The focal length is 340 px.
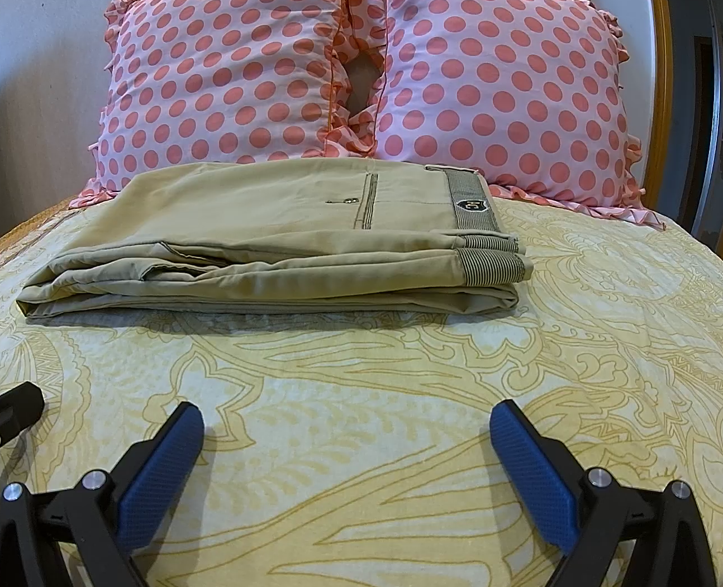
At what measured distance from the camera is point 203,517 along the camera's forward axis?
3.05 inches

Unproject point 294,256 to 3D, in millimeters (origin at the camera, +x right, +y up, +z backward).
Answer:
(-32, 18, -160)

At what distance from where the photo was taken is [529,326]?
0.504 ft

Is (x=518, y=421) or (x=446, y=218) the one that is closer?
(x=518, y=421)

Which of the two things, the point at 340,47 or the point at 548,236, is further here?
the point at 340,47

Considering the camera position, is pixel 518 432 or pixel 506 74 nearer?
pixel 518 432

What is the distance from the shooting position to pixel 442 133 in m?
0.38

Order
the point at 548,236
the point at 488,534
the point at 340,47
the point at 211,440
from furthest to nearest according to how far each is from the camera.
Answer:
1. the point at 340,47
2. the point at 548,236
3. the point at 211,440
4. the point at 488,534

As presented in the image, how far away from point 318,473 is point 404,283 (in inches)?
3.49

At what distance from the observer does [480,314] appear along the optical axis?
0.17 metres

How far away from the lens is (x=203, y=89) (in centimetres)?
38.8

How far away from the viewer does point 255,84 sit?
1.278 feet

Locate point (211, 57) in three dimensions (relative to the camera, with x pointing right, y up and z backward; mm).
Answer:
(-210, 345, -374)

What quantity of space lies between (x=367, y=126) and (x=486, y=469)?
474mm

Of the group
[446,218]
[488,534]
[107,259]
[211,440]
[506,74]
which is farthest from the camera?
[506,74]

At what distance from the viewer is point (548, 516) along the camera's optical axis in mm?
63

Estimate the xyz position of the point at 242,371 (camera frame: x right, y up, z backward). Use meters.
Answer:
(-0.049, -0.032, -0.133)

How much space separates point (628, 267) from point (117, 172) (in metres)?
0.67

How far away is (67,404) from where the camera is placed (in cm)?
10.4

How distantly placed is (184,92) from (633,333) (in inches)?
22.32

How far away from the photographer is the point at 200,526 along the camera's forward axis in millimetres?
75

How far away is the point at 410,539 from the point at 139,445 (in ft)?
0.26

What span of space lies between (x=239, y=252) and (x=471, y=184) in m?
0.20
